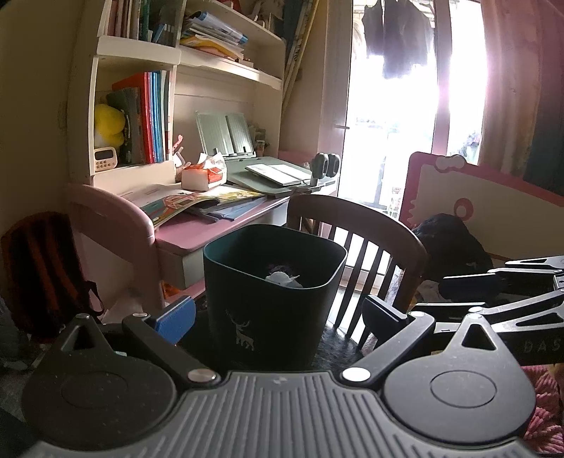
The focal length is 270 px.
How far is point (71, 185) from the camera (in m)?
0.551
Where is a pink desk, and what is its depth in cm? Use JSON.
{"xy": [212, 226], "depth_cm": 53.7}
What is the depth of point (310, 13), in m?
1.102
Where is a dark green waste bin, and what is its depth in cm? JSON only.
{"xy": [275, 292], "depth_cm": 35.3}
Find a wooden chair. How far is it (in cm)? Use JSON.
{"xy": [370, 226], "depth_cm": 62.8}
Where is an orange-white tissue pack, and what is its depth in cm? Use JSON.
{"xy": [204, 174], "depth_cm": 68.4}
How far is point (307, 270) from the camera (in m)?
0.559
